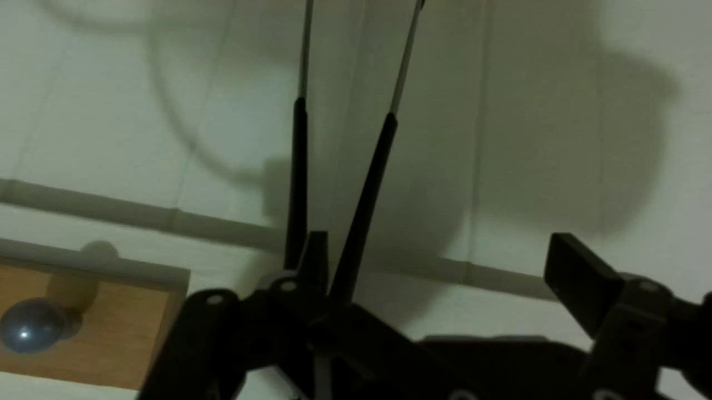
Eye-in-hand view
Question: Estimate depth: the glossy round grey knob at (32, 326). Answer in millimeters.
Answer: 143 millimeters, roughly.

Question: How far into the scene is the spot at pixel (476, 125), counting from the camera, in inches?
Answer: Roughly 10.3 inches from the viewpoint.

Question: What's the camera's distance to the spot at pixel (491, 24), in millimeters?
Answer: Maybe 284 millimeters.

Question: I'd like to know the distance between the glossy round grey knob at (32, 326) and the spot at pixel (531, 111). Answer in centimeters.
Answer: Estimated: 28.2 centimeters.

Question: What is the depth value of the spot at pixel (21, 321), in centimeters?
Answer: 14.3 centimeters from the camera.

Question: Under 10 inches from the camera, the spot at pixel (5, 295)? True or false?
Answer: true

